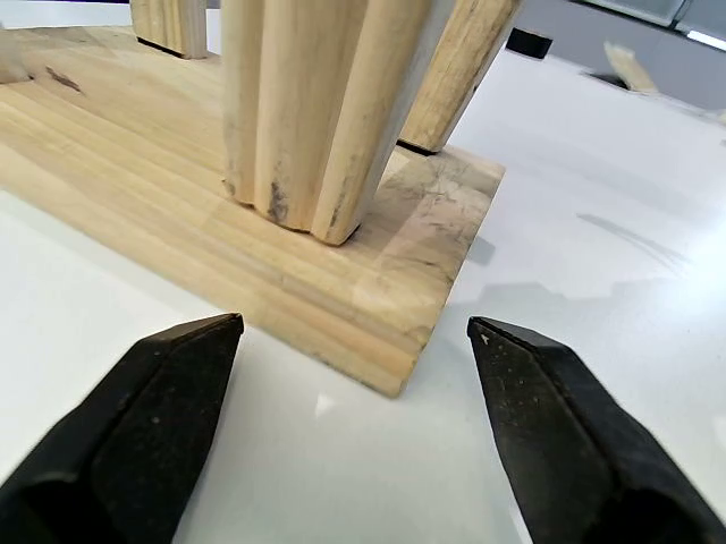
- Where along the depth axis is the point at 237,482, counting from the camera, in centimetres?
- roughly 8.4 centimetres
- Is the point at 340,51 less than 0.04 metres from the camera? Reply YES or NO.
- NO
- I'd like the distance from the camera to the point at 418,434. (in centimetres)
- roughly 10.2 centimetres
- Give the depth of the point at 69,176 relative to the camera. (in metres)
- roughly 0.112 metres
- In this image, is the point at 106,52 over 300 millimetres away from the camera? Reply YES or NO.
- NO
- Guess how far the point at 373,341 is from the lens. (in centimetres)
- roughly 9.5 centimetres
